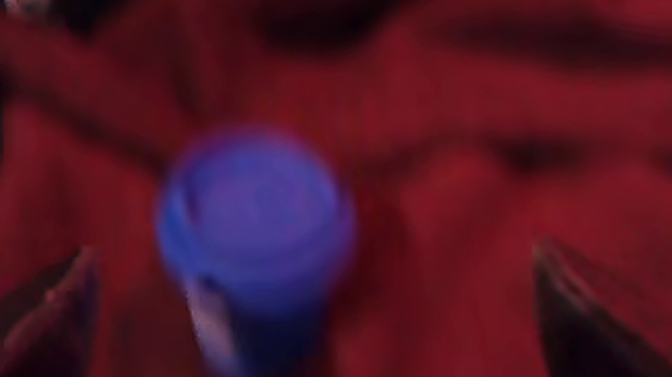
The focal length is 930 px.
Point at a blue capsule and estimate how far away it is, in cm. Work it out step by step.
Pixel: (250, 250)
Endpoints: (181, 287), (355, 213)
Span in pixels = sqrt((355 - 181)**2 + (287 - 213)**2) = 189 px
True span ~ 3.4 cm
Distance = focal length * true span / span in pixels = 930 * 3.4 / 189 = 16.7 cm
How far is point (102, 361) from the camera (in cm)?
18.4
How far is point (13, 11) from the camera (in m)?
0.239
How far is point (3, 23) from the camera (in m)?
0.217
